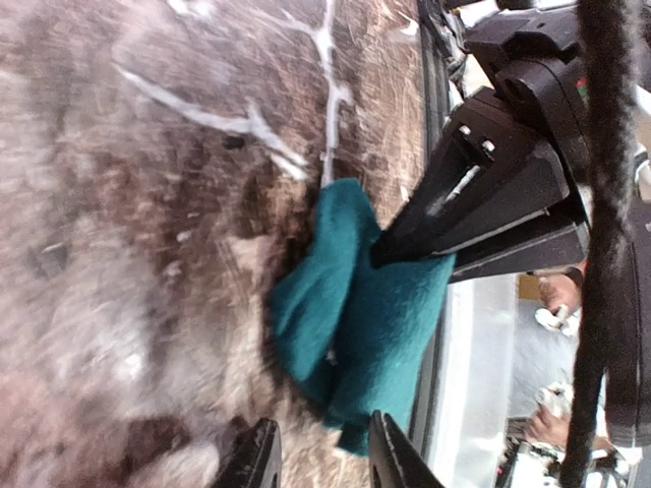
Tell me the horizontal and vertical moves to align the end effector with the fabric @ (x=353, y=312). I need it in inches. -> Right by 0.4 in, up by 0.6 in
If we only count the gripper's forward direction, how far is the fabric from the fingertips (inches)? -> Approx. 1.4 in
